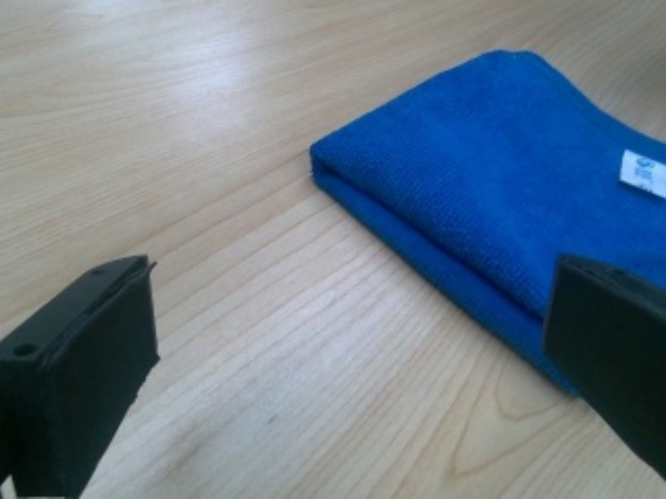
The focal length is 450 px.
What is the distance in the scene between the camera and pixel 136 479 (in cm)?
12.3

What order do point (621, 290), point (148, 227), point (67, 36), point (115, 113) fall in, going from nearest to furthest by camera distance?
point (621, 290)
point (148, 227)
point (115, 113)
point (67, 36)

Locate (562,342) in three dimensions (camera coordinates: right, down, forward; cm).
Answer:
(4.5, 1.8, 9.1)

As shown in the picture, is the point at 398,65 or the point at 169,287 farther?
the point at 398,65

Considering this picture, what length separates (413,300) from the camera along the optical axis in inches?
6.92

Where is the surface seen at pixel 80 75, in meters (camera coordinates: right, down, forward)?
(-0.127, -0.087, 0.215)

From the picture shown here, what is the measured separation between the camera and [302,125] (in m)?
0.22

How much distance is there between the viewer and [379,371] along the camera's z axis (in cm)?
15.6

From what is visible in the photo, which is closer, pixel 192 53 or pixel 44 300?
pixel 44 300

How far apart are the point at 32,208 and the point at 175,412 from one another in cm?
10.1

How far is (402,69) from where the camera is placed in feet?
0.88

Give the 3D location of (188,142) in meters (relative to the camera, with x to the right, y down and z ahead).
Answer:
(-0.066, -0.049, 0.202)

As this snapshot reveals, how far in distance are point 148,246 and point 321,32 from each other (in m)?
0.18

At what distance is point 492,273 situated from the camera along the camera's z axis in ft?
0.54

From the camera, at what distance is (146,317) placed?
84mm

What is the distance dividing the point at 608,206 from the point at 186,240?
183 millimetres

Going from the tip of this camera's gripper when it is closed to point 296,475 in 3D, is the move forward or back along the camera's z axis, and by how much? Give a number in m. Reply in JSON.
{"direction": "forward", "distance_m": 0.019}

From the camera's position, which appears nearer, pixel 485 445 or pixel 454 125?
pixel 485 445

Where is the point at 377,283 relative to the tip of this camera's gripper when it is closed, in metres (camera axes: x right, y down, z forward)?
(0.015, 0.007, 0.064)

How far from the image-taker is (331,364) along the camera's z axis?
0.506ft

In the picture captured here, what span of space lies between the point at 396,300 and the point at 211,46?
0.18 m

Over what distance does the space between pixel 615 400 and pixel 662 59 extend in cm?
35.1

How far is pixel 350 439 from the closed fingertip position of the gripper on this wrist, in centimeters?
6.0

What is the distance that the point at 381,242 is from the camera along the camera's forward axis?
18.9 centimetres

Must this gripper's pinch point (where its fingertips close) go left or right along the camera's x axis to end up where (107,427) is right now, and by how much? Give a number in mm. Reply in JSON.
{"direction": "left", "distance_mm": 39}

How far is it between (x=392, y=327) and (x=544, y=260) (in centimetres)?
6.2

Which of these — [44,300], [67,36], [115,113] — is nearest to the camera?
[44,300]
